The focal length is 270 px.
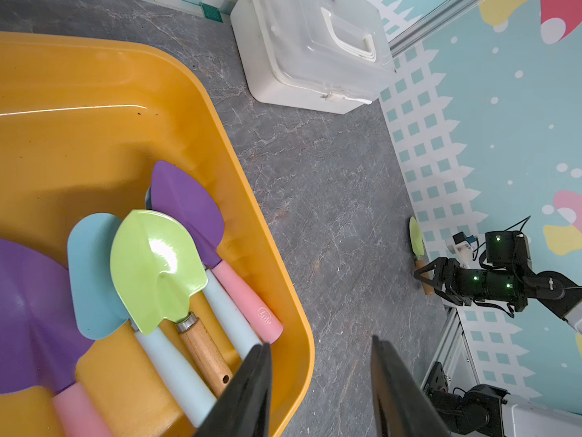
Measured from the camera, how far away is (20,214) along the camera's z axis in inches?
9.18

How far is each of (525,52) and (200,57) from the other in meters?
0.674

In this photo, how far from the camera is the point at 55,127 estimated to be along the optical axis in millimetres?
253

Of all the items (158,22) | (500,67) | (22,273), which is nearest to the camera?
(22,273)

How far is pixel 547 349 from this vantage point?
643mm

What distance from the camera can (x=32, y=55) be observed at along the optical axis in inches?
8.11

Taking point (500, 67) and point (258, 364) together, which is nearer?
point (258, 364)

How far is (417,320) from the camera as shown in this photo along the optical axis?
0.620 meters

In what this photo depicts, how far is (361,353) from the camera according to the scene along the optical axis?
0.469 metres

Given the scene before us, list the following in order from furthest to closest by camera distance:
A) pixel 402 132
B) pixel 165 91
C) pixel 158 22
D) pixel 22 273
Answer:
1. pixel 402 132
2. pixel 158 22
3. pixel 165 91
4. pixel 22 273

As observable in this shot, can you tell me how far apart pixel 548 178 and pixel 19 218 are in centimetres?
86.6

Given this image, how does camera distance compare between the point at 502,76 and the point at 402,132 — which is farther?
the point at 402,132

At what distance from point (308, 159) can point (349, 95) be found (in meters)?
0.128

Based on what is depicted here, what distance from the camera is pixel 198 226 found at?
301 millimetres

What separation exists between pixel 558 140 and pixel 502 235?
0.875ft

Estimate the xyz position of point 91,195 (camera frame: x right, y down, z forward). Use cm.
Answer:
(-17.8, -2.0, 26.3)

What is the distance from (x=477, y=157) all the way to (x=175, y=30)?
2.290ft

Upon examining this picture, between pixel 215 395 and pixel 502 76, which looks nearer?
pixel 215 395

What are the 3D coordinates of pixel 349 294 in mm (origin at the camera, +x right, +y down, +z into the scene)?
(108, 125, 479)

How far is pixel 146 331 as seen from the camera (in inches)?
10.04

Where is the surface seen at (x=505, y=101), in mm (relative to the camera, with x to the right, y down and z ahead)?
(507, -258, 580)

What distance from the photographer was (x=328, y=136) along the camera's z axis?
0.526 m

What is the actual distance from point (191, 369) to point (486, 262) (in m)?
0.568
